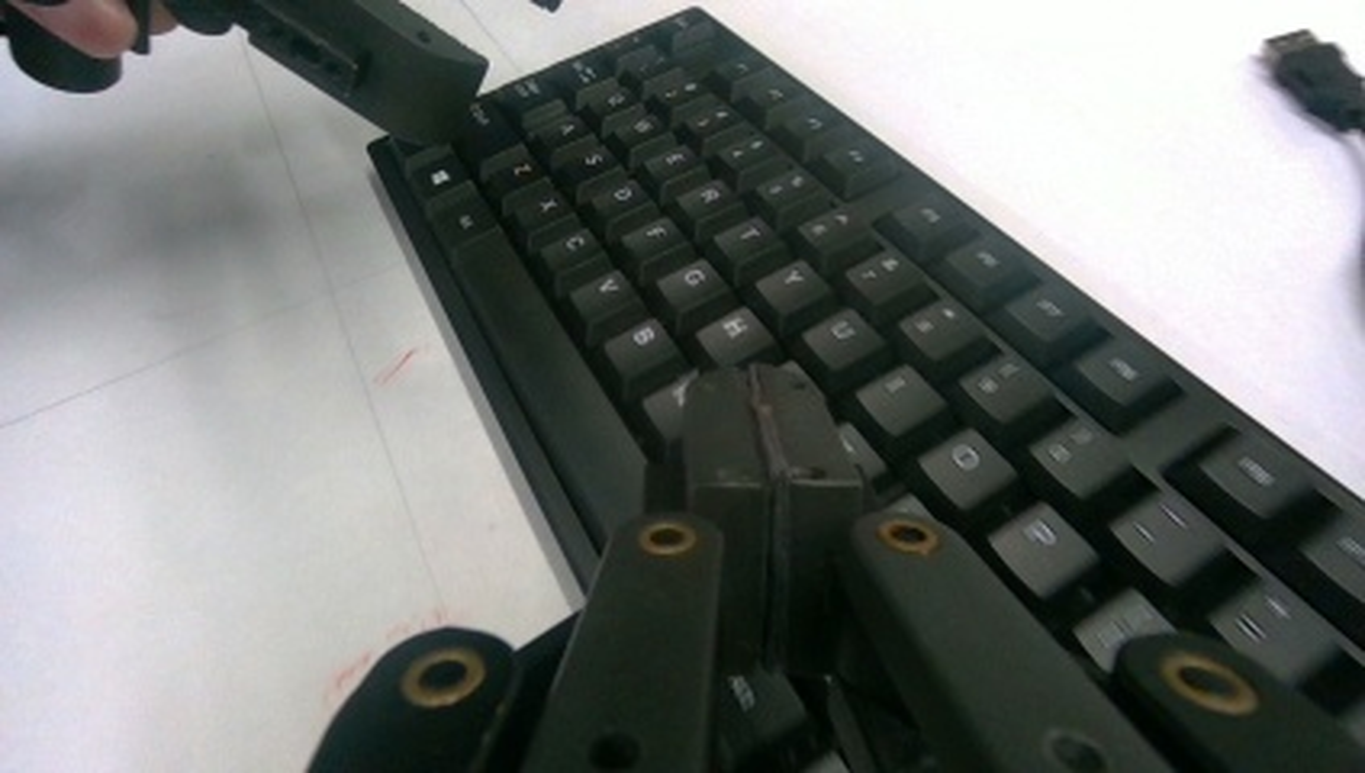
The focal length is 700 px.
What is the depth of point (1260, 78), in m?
0.23
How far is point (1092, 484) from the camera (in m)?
0.13
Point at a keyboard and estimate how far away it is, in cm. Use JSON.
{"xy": [671, 227], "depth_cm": 17.9}
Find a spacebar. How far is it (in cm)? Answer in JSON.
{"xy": [590, 446], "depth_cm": 14.6}
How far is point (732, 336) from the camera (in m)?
0.16
